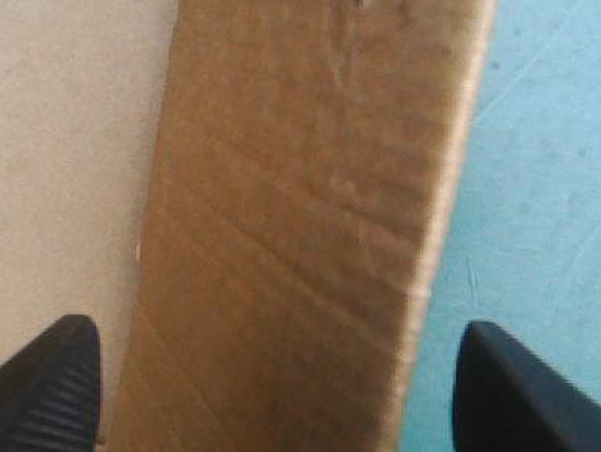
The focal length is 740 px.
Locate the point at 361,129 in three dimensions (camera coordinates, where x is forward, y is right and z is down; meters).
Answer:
(0.107, 0.009, -0.014)

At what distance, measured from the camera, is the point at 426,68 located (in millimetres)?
96

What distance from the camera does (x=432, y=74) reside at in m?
0.095

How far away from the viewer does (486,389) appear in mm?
108

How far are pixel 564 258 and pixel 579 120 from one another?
36 mm

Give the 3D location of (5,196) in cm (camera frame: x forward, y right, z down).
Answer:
(19.6, -7.9, -0.8)

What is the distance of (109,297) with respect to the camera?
202 mm

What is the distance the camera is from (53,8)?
18.5 cm

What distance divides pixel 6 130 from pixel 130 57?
0.128ft

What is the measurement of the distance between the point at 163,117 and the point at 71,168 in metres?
0.030

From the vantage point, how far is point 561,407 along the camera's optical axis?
3.72 inches

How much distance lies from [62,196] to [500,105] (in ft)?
0.385

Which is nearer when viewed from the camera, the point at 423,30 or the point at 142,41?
the point at 423,30

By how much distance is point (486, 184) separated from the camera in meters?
0.195

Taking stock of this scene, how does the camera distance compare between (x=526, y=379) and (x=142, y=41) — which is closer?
(x=526, y=379)

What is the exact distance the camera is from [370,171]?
0.105 meters

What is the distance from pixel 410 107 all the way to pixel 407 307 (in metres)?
0.026

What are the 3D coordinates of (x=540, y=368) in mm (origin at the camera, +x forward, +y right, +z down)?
(105, 33, 19)

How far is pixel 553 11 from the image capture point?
7.25 inches

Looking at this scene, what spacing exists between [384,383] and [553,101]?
0.116 m

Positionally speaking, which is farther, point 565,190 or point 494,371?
point 565,190
